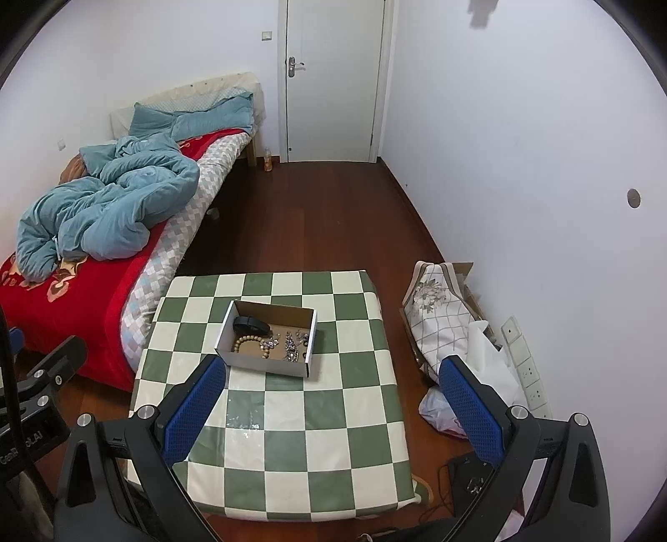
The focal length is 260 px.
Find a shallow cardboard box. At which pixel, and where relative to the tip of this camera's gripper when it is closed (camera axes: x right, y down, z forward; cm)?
(267, 362), offset (-12.1, 10.8, 31.7)

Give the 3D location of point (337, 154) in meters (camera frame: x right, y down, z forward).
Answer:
(0.054, -1.240, 2.254)

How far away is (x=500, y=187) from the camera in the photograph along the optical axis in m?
0.782

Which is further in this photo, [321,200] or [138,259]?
[321,200]

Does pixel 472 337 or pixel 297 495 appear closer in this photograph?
pixel 297 495

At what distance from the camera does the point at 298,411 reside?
0.436 meters

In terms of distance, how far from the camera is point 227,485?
322 mm

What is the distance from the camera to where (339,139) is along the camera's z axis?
84.17 inches

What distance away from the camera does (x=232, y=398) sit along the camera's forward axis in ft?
1.445

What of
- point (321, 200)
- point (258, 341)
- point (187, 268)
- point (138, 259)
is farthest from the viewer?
point (321, 200)

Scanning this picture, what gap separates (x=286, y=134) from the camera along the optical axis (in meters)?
2.051

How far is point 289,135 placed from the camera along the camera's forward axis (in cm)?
205.9

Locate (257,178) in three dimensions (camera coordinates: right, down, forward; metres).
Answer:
(-0.645, -0.905, 2.025)

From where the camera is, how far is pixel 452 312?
89.2cm

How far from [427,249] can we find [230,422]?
4.573 feet

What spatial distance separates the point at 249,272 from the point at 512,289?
3.943 ft

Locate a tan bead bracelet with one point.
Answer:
(246, 342)

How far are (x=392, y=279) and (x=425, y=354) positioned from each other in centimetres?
55.5

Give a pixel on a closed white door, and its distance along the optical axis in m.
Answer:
[333, 79], 1.684 m

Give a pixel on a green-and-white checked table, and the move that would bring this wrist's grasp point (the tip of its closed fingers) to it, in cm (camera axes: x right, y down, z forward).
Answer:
[291,417], offset (-7.6, 21.2, 29.9)

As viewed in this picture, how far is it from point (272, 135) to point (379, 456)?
243.2 centimetres
